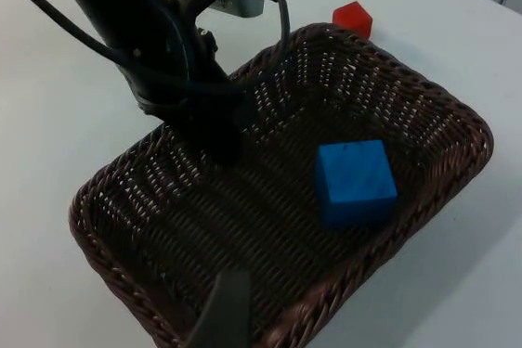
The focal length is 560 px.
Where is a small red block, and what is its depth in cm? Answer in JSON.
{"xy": [351, 17], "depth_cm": 56.5}
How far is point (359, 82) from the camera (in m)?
0.501
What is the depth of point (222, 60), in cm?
58.0
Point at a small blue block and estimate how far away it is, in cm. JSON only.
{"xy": [356, 188], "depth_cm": 41.5}
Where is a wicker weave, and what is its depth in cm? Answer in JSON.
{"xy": [165, 218], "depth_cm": 46.9}
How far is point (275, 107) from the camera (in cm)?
51.7
